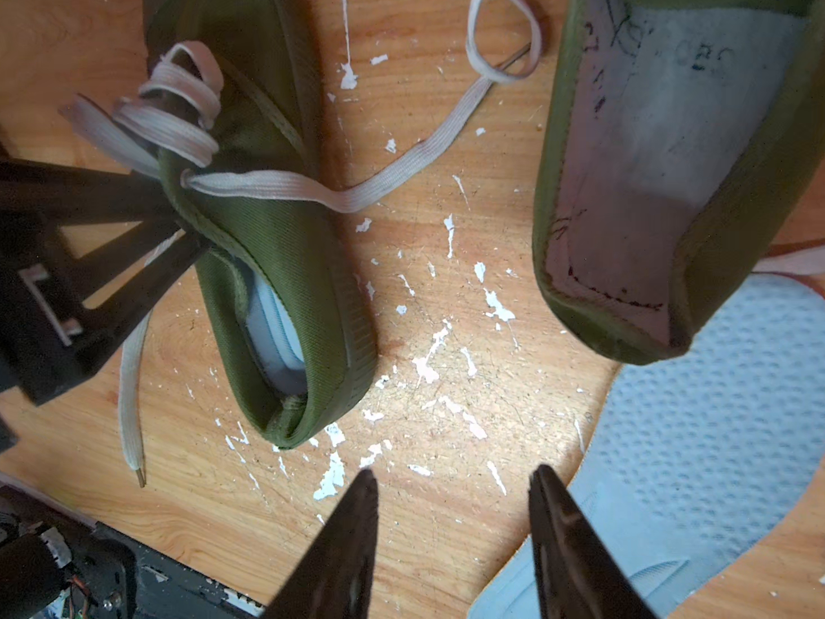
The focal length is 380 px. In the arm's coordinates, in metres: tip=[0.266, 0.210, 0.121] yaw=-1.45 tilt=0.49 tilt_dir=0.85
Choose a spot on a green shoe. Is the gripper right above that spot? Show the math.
Green shoe: pixel (722, 47)
Going straight down, the gripper lands at: (529, 355)
Offset right in the image ≈ 0.072 m
Offset up in the image ≈ 0.125 m
Image right, in the arm's axes = (cos(yaw), sin(yaw)) = (cos(-1.45), sin(-1.45)) = (0.121, -0.993)
Image up, in the arm's axes = (-sin(yaw), cos(yaw)) = (0.993, 0.121)
Move = offset right × image right + offset up × image up = 0.072 × (0.121, -0.993) + 0.125 × (0.993, 0.121) = (0.133, -0.056) m
Goal = tip + move = (0.266, 0.210) + (0.133, -0.056) = (0.399, 0.154) m
Distance to move = √(0.133² + (-0.056)²) = 0.144 m
Lined up (within 0.02 m)? 0.144 ≥ 0.02, so no
